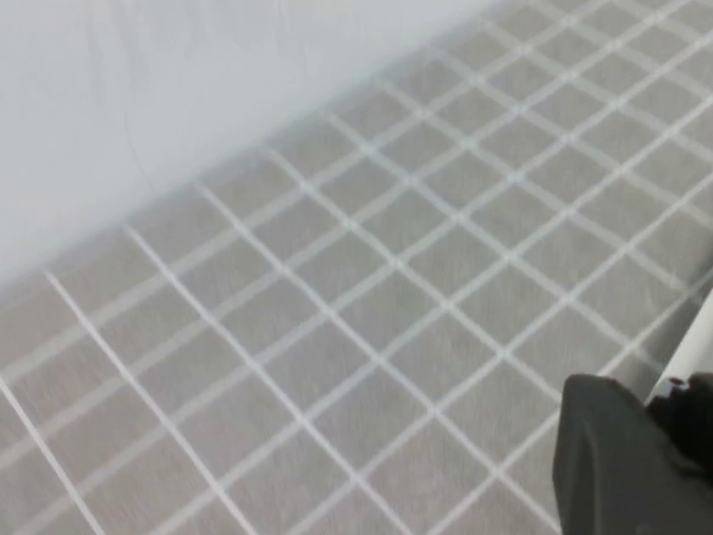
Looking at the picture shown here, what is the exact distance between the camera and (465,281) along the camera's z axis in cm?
38.9

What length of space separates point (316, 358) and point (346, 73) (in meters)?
0.213

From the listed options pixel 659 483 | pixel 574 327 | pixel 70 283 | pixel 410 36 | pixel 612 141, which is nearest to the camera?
pixel 659 483

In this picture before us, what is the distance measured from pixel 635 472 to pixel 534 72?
1.485ft

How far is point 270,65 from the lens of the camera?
442 mm

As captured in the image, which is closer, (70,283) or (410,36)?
(70,283)

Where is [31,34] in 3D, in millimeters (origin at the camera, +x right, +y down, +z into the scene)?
(-145, -104, 336)

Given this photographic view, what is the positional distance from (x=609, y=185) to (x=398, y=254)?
13.2cm

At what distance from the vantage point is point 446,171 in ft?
1.454

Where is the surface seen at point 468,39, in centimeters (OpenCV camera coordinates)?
(7.9, -16.2, 52.9)

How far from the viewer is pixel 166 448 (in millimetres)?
340

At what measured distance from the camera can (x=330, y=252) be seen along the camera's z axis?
16.05 inches

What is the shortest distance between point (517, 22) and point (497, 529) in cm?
37.2

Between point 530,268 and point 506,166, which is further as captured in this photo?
point 506,166

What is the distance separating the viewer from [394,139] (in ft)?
1.521

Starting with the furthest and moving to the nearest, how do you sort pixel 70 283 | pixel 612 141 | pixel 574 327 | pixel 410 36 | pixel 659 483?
pixel 410 36 > pixel 612 141 > pixel 70 283 > pixel 574 327 > pixel 659 483

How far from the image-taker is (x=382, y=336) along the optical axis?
1.213 feet

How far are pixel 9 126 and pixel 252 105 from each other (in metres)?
0.141

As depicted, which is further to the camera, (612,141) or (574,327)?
(612,141)

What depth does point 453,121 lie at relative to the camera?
0.472 meters

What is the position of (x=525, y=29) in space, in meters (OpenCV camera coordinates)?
(0.120, -0.169, 0.531)

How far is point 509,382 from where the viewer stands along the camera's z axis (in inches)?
13.78

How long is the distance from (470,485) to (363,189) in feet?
0.618
